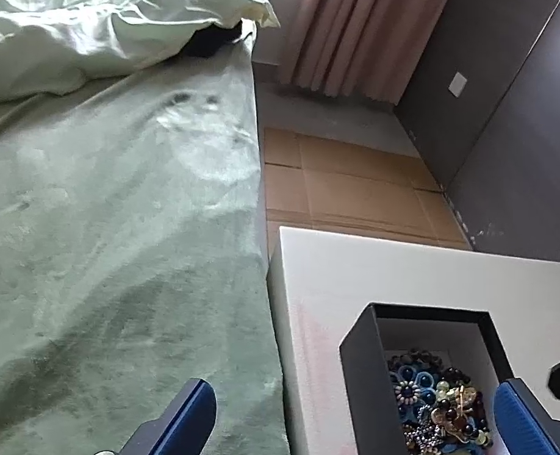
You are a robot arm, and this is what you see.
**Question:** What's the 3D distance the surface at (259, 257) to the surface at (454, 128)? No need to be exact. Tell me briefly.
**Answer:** Around 1.24 m, point to point.

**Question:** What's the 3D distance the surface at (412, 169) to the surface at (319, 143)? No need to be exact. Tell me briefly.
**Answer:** Around 0.38 m, point to point.

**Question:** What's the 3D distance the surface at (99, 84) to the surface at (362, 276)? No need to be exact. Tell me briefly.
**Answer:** Around 0.46 m, point to point.

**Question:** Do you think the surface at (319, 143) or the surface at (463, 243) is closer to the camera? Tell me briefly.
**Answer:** Closer: the surface at (463, 243)

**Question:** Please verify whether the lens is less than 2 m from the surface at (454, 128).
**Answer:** Yes

